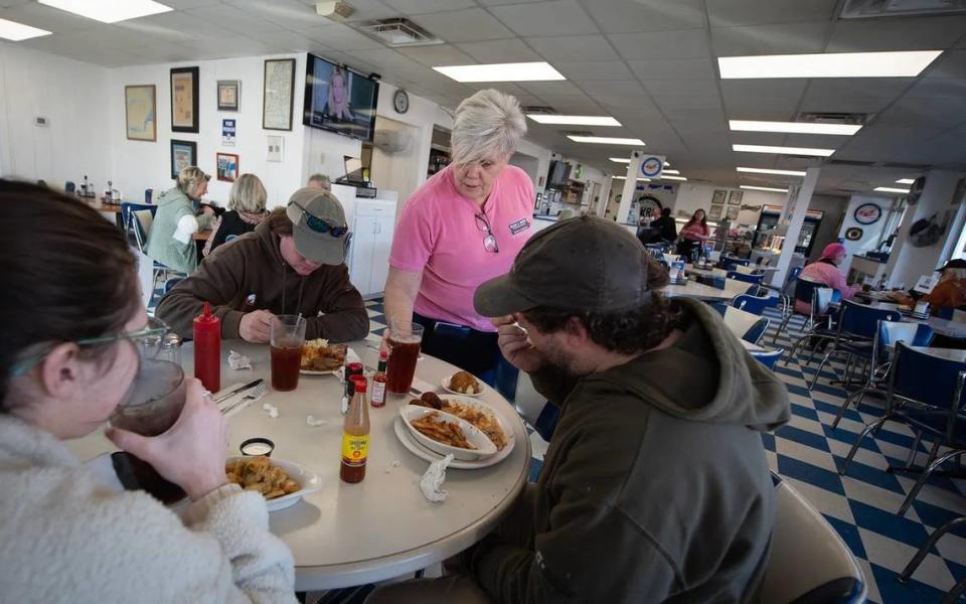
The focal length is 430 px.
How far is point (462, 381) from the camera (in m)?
1.444
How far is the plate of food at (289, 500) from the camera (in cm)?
84.2
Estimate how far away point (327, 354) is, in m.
1.438
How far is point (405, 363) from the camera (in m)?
1.310
